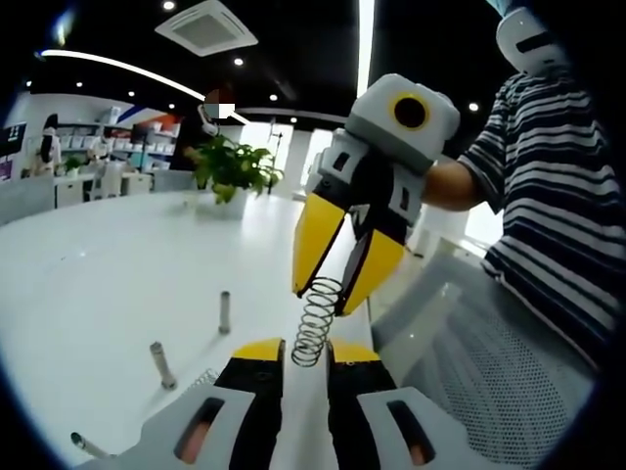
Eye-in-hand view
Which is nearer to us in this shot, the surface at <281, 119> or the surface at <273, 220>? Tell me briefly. Pretty sure it's the surface at <273, 220>.
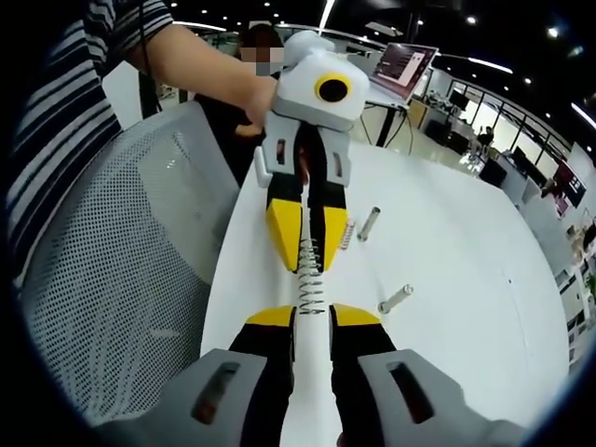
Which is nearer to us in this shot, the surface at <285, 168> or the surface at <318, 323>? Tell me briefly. Pretty sure it's the surface at <285, 168>.
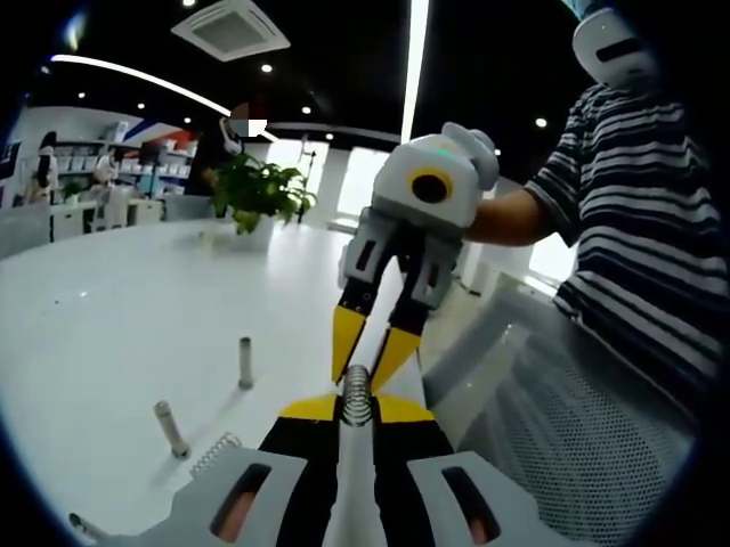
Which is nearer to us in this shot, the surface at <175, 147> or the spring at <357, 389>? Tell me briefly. Pretty sure it's the spring at <357, 389>.
